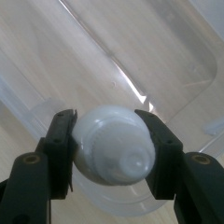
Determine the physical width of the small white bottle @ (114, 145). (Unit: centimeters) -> 2.9 cm
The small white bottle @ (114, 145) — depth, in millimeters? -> 71 mm
